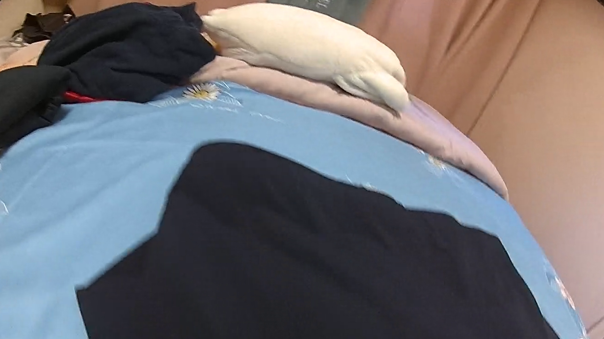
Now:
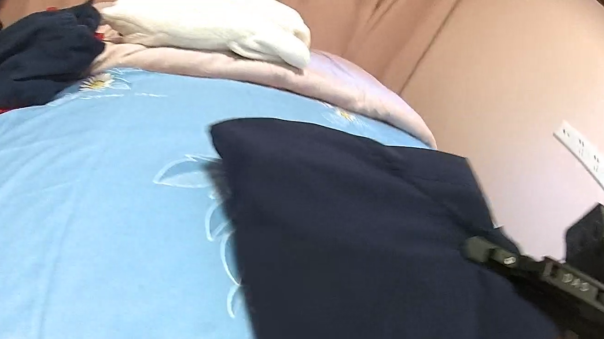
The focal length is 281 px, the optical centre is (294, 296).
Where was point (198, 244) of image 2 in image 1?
hidden
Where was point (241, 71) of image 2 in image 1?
[345, 106]
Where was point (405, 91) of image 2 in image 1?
[471, 135]
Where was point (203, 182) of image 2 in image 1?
hidden
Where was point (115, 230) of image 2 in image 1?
hidden
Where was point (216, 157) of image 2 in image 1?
hidden
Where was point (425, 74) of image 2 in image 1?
[490, 118]
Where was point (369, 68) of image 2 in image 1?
[439, 110]
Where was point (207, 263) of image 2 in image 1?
hidden
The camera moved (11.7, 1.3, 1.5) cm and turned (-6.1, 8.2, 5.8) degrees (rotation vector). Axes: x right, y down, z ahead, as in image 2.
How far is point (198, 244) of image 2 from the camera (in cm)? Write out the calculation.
Match in image 1: hidden, so can't triangulate
Depth ≈ 23.0 cm
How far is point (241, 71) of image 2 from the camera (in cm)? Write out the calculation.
Match in image 1: (345, 106)
Lens distortion: too large to triangulate
Depth ≈ 47.6 cm
